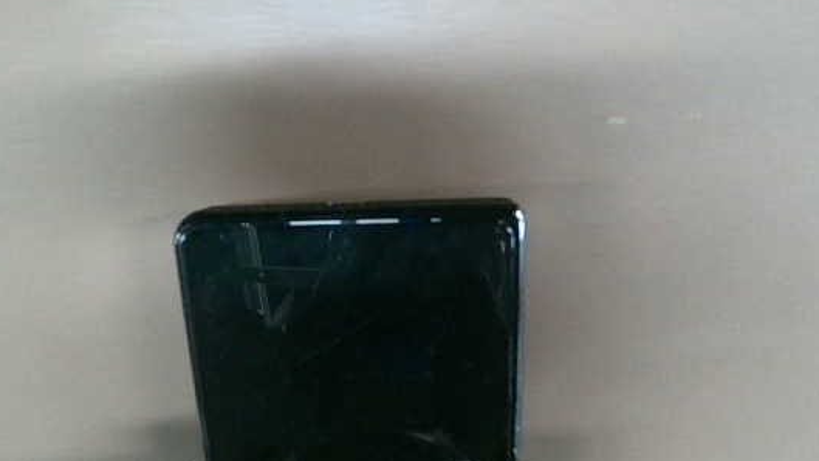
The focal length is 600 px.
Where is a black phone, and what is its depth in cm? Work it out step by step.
Position in the image: (355, 325)
Endpoints: (202, 421), (517, 421)
Apparent size = 517 - 202 = 315 px
True size ≈ 6.8 cm
Distance from the camera = focal length · true size / apparent size = 600 · 6.8 / 315 = 13.0 cm
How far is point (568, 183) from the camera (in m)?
0.138
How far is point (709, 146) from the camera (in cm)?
13.6
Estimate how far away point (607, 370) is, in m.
0.154
